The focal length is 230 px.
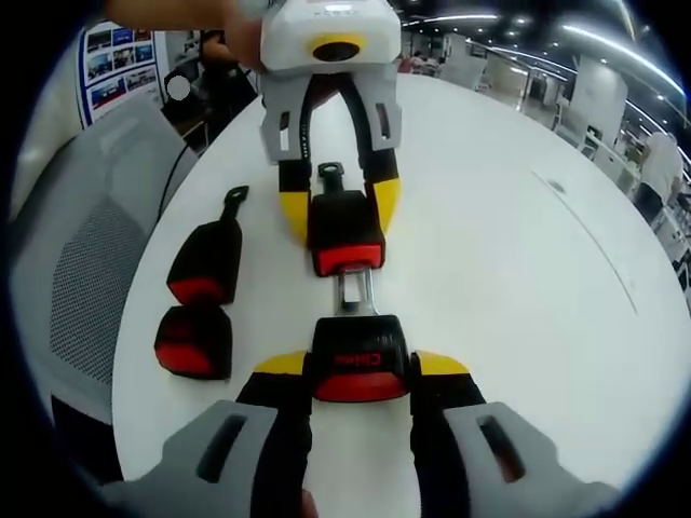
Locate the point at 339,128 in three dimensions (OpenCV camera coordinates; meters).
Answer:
(-0.021, -0.228, 0.355)

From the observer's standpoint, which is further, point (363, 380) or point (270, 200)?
point (270, 200)

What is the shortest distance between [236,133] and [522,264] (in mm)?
538

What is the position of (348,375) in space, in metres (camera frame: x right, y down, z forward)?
(-0.002, 0.057, 0.102)

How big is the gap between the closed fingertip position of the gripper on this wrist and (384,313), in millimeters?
39

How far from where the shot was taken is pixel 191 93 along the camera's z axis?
78.1 centimetres

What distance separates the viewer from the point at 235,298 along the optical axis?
0.508ft

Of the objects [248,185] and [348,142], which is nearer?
[248,185]

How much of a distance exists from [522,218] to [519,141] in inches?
12.74

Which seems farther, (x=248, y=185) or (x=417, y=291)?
(x=248, y=185)

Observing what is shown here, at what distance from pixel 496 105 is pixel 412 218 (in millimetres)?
848

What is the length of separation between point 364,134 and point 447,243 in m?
0.114

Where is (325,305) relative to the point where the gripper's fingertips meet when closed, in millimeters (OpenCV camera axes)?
(-22, -30, 27)

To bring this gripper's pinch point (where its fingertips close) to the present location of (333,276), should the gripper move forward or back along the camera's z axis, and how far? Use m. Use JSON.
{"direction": "forward", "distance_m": 0.040}

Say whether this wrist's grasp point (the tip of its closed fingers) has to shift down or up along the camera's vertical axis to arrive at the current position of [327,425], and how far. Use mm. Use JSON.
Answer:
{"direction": "down", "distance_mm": 31}

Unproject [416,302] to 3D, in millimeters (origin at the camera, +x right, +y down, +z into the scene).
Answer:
(45, 30, 153)

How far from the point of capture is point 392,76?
0.114m

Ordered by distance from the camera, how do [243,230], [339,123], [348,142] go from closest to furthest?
[243,230]
[348,142]
[339,123]

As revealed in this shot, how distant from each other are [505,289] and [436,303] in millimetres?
67

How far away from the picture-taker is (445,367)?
88 mm

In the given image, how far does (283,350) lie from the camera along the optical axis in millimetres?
132

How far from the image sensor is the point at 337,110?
43.4 centimetres

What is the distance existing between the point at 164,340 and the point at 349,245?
0.448ft

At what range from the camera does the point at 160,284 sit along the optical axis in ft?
0.525

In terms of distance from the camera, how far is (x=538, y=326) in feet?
0.434

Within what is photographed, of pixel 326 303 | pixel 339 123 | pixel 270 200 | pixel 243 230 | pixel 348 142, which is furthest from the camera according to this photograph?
pixel 339 123

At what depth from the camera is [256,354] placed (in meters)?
0.129
